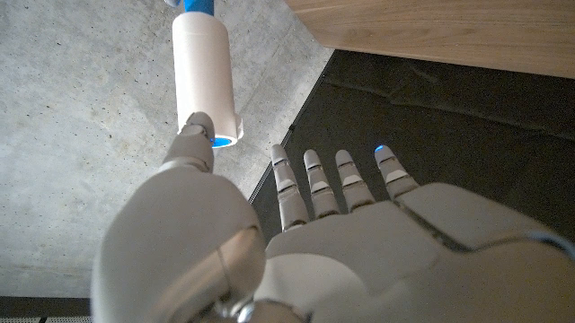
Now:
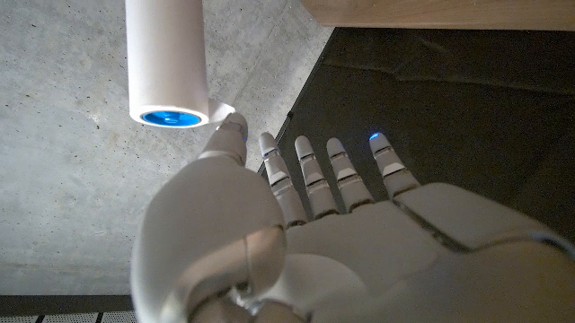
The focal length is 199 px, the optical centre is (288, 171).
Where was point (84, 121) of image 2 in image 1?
[98, 130]
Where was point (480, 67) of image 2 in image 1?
[462, 99]
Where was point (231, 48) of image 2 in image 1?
[238, 65]
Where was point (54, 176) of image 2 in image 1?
[66, 181]
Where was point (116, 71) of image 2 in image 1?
[130, 85]
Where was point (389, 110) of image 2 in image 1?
[383, 131]
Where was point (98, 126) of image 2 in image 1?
[110, 136]
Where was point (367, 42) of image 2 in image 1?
[364, 66]
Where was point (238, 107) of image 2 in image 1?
[243, 119]
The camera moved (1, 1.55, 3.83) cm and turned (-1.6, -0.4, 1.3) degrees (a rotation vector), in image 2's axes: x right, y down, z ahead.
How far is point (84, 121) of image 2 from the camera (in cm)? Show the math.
Same point in image 1: (98, 130)
Lens distortion: small
With the camera's turn undone = (98, 130) rotated by (1.6, 0.4, -1.3) degrees = (99, 129)
Parallax in x = 99 − 84 = 15 px
Pixels from centre = 99 − 288 = -189 px
Depth = (focal length × move right − pixels from centre × move ahead) ÷ parallax = (199 × 1 − (-189) × 3.83) ÷ 15 = (199 − (-723.87)) ÷ 15 = 922.87 ÷ 15 = 61.5 cm
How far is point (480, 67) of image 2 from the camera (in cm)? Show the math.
Same point in image 1: (462, 99)
Lens distortion: small, but non-square pixels can throw off triangulation
Estimated depth ≈ 32.8 cm
